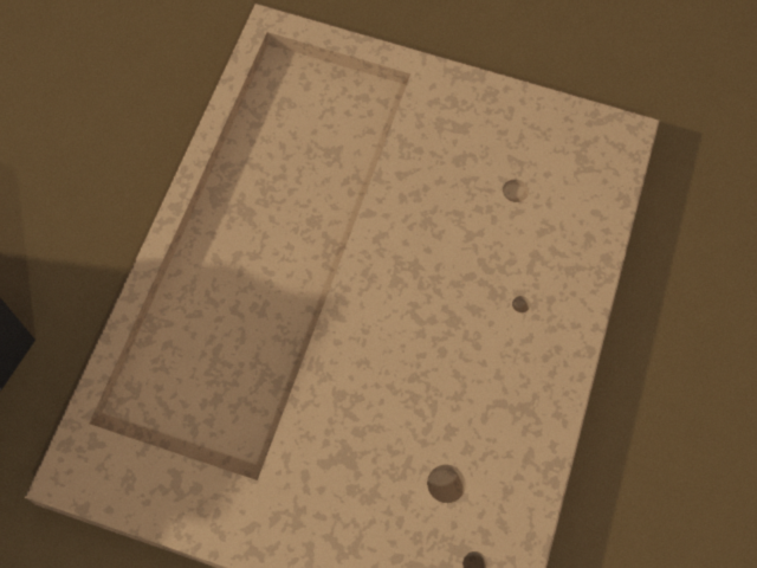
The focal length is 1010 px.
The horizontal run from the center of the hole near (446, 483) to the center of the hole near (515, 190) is 8.9 cm.
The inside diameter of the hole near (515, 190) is 0.8 cm.
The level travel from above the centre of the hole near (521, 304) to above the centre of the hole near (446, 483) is 5.5 cm.
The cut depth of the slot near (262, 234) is 0.6 cm.
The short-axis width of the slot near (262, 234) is 4.7 cm.
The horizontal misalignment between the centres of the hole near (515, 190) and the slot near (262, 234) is 7.5 cm.
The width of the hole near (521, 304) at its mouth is 0.5 cm.
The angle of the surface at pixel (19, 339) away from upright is 0 degrees.
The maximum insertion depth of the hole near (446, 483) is 0.7 cm.
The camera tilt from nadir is 23 degrees.
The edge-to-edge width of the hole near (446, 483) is 1.0 cm.
